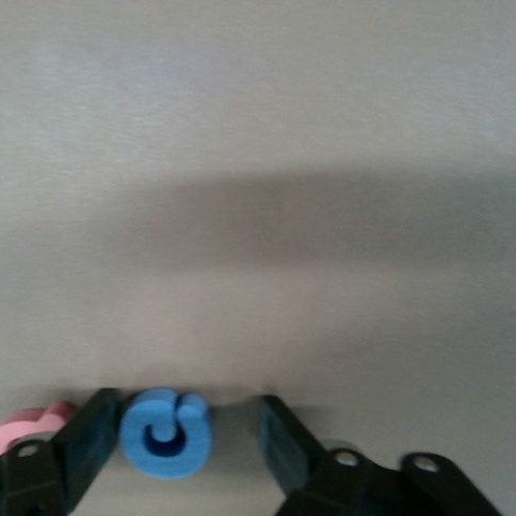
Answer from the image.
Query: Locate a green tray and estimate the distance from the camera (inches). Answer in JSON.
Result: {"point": null, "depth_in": null}
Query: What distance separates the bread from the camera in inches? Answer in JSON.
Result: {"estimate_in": null}
